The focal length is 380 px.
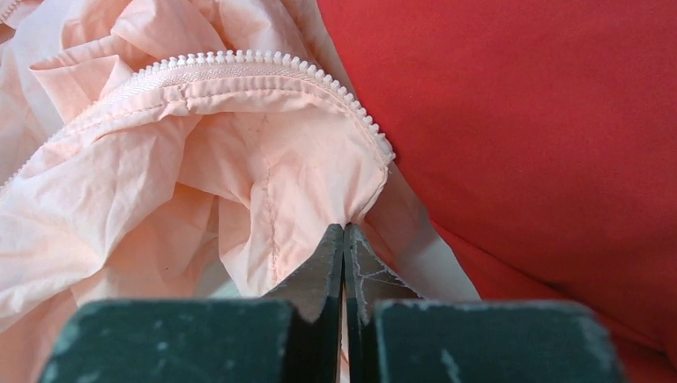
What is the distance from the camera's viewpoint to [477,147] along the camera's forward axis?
11.3 cm

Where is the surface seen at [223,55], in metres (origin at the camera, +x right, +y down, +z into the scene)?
(-0.043, -0.051, 0.142)

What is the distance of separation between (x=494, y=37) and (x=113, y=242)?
148 millimetres

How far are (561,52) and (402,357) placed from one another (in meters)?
0.105

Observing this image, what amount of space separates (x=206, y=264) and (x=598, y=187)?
0.560 feet

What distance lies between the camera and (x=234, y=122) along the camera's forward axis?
161 mm

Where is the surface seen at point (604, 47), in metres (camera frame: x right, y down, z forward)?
(0.070, -0.038, 0.097)

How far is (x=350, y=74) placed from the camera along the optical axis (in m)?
0.136

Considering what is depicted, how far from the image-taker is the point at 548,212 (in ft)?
0.342

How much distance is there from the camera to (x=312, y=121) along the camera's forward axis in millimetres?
147

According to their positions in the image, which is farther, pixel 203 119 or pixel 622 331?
pixel 203 119

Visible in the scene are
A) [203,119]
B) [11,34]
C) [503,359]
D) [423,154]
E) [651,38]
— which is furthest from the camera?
[11,34]

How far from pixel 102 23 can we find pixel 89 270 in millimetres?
102

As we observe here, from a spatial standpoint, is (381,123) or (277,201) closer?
(381,123)

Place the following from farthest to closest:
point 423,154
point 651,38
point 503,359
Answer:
point 423,154 → point 651,38 → point 503,359

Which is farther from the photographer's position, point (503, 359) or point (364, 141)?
point (364, 141)

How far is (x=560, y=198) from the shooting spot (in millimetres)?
101

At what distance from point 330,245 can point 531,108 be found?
0.229 ft

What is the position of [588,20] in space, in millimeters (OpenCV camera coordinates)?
(68, -46, 100)

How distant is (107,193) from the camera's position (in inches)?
5.56

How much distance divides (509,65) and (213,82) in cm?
9.9

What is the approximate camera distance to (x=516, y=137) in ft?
0.349

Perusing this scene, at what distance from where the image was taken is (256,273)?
160 millimetres
